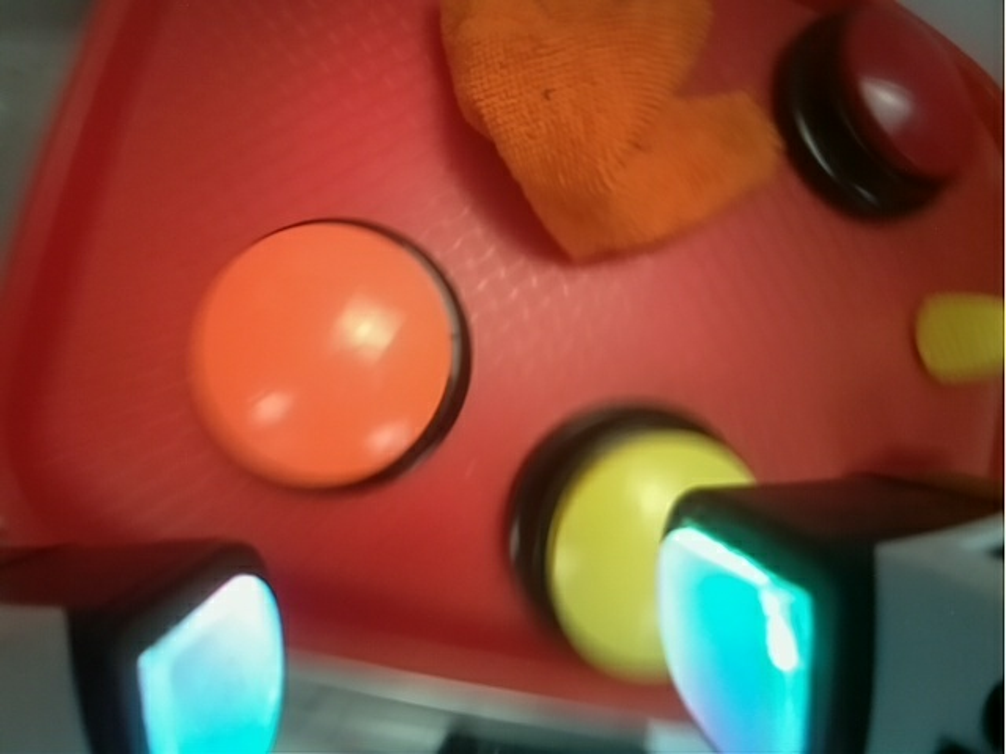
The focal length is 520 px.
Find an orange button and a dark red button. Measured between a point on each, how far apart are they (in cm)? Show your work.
Orange button: pixel (330, 344), depth ≈ 13.6 cm
Dark red button: pixel (903, 87), depth ≈ 16.5 cm
Gap across the image ≈ 21.3 cm
Depth gap = 16.5 − 13.6 = 2.9 cm
Total distance = √(gap across the image² + depth gap²) = √(21.3² + 2.9²) = 21.5 cm
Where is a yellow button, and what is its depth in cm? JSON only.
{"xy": [613, 511], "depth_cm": 14.6}
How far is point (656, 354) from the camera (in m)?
0.18
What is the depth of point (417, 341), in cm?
14.0
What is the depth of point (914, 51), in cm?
16.6
